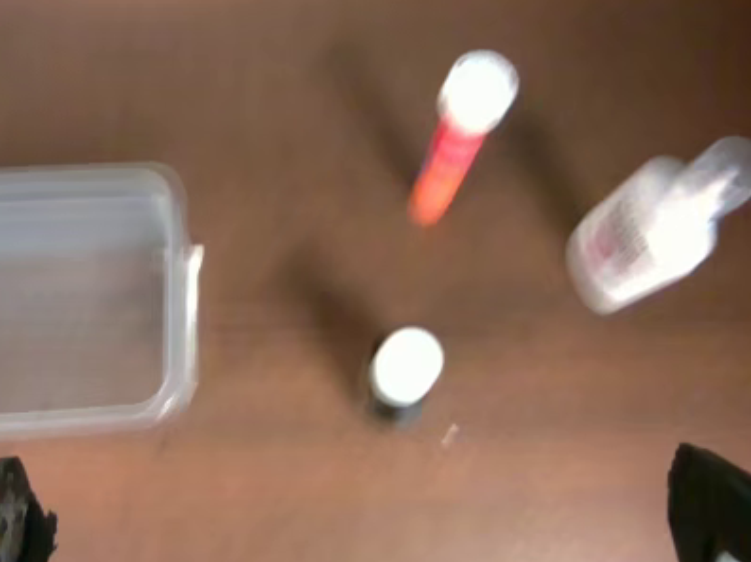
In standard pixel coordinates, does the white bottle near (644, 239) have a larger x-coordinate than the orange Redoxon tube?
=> Yes
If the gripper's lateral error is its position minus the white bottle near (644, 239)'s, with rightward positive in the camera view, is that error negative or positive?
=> Negative
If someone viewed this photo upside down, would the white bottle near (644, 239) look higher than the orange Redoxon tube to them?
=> Yes
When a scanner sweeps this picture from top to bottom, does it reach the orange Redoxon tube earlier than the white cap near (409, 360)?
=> Yes
